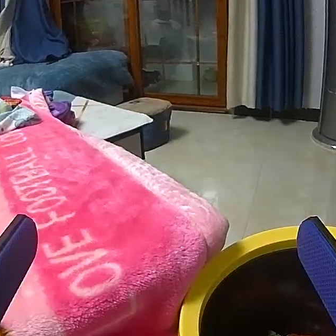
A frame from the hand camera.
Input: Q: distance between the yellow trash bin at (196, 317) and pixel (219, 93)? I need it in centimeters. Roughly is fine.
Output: 229 centimeters
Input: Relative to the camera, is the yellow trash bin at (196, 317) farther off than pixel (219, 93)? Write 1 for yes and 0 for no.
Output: 0
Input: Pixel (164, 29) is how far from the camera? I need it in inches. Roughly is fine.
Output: 98 inches
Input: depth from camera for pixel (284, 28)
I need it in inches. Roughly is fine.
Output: 71 inches
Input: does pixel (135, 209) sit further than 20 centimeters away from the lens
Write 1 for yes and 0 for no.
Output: 1
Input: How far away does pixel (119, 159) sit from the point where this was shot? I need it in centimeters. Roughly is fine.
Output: 46 centimeters
